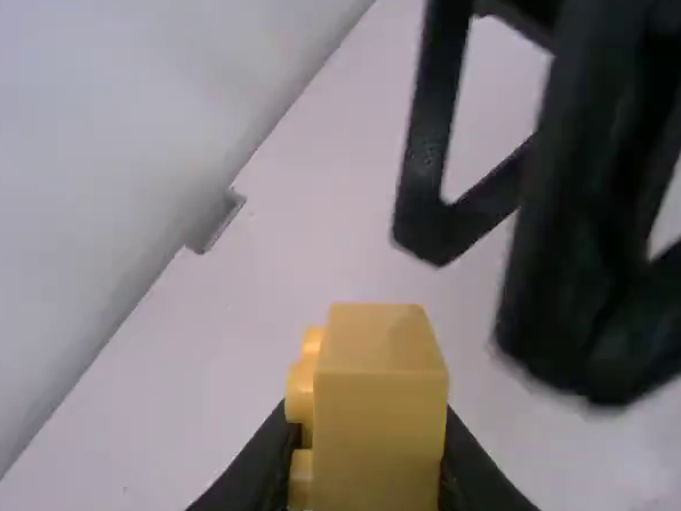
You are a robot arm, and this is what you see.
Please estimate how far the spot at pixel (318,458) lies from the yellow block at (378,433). Somewhere around 0.010 m.
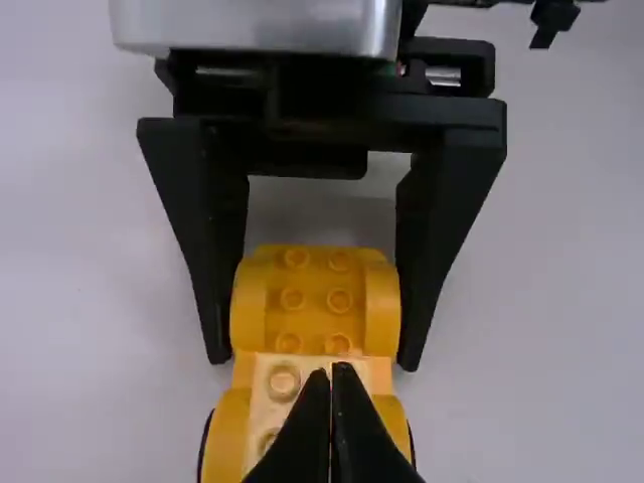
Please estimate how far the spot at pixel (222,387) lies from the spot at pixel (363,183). Somewhere around 0.113 m.
